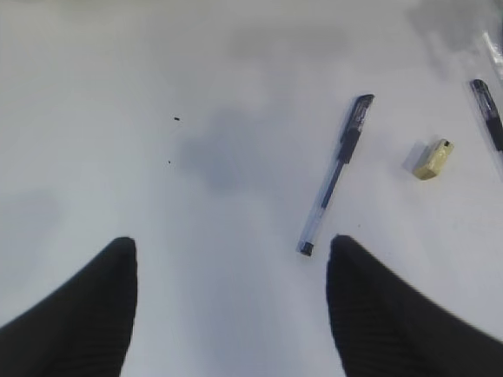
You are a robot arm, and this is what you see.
With respect to the gripper, is the eraser at (433, 158) located on the left or on the right?
=> right
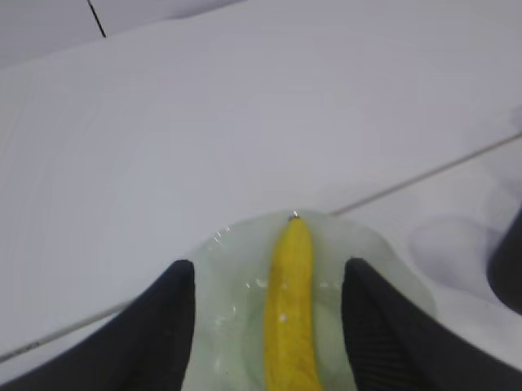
With respect to the gripper, is the banana at (289, 327) located on the left or on the right?
=> right
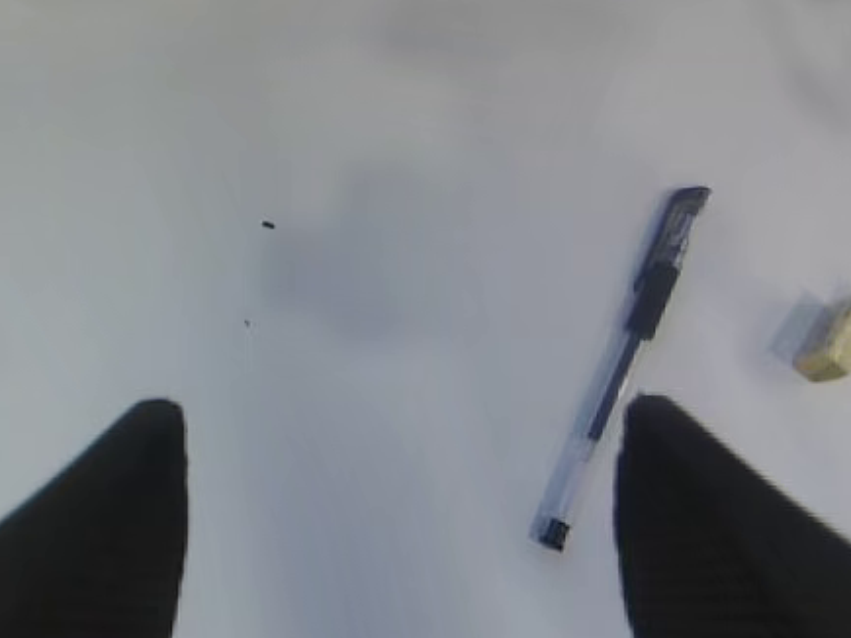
With respect to the gripper, is the pen at (619, 364) located on the left or on the right?
=> right
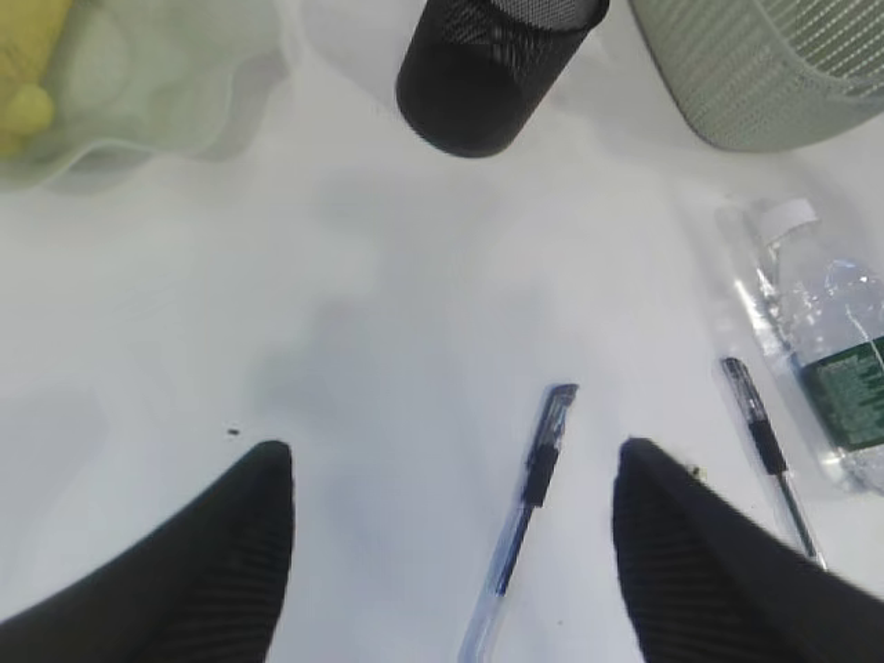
With respect to the gripper, is the bottle at (829, 375) located on the left or on the right?
=> right
